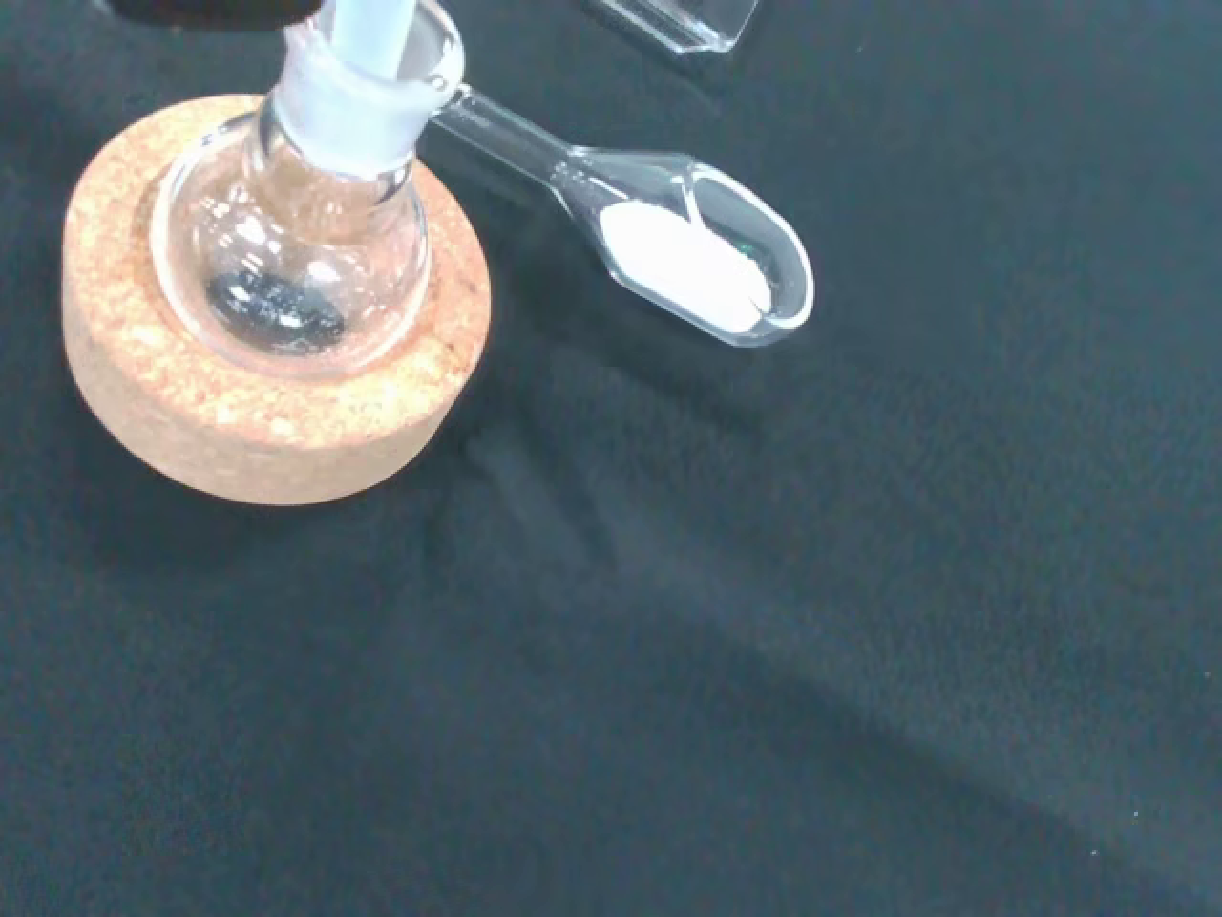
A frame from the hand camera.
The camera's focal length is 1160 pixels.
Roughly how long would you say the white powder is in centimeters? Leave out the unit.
4.9
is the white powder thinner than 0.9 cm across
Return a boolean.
False
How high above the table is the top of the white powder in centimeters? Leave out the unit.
1.5
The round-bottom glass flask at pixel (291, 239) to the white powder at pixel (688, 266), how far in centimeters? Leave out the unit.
11.6
